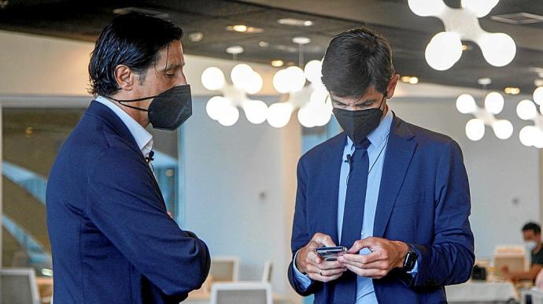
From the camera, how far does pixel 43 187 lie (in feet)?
35.5

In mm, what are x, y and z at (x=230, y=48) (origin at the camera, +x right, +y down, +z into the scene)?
(-417, -1066, 8664)

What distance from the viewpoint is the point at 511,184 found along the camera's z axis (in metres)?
14.4

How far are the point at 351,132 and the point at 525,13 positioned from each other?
533 centimetres

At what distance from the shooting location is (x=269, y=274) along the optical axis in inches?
340

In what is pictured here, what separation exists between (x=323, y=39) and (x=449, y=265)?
6.17m

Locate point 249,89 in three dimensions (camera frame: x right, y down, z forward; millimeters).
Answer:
(-194, -540, 7266)

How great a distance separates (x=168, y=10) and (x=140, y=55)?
15.5 ft

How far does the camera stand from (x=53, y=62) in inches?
372

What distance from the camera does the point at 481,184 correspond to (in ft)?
47.3

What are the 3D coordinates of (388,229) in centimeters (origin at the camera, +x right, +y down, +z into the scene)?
(30, 20, 215)

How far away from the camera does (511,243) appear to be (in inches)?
568

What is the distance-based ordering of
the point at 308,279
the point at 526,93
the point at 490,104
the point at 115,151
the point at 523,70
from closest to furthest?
1. the point at 115,151
2. the point at 308,279
3. the point at 490,104
4. the point at 523,70
5. the point at 526,93

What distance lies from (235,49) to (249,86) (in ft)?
5.12

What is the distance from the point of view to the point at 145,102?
79.9 inches

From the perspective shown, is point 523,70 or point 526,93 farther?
point 526,93

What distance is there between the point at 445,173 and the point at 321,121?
17.3 ft

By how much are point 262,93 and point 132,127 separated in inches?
335

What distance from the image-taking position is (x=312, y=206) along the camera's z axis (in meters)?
2.29

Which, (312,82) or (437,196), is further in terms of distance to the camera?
(312,82)

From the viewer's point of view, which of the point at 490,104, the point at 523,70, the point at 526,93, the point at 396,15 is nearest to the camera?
the point at 396,15

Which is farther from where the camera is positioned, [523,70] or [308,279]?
[523,70]

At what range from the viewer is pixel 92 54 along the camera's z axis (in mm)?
2045
